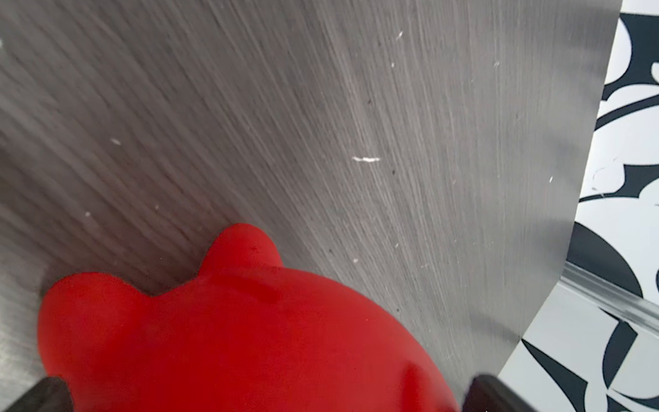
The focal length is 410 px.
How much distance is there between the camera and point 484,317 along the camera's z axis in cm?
55.6

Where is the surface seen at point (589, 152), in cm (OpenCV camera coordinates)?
(33.6, -7.1, 61.6)

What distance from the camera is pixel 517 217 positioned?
1.553 ft

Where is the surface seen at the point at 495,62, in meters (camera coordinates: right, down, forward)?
(0.101, -0.086, 0.277)

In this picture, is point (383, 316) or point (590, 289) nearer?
point (383, 316)

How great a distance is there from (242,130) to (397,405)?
9.3 centimetres

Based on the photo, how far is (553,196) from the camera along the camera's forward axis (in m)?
0.56

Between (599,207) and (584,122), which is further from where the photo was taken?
(599,207)

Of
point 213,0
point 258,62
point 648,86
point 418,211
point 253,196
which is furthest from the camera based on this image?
point 648,86

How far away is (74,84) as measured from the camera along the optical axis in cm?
9.2

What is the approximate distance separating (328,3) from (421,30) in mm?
67

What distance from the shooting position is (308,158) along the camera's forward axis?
0.17 metres

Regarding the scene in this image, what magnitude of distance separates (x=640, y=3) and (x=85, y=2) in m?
0.54

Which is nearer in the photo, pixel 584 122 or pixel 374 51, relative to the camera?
pixel 374 51

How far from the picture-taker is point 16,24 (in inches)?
3.07

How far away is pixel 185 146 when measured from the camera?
0.13m

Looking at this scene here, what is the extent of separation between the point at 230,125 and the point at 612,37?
482 mm

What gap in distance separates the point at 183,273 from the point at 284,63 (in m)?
0.08

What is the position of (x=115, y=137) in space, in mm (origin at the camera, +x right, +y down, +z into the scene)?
(-60, -18, 106)

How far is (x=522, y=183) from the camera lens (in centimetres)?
43.8

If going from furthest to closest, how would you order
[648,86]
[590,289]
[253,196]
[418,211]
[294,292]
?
1. [590,289]
2. [648,86]
3. [418,211]
4. [253,196]
5. [294,292]

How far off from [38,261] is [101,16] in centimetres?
6.5

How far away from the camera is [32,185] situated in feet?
0.31
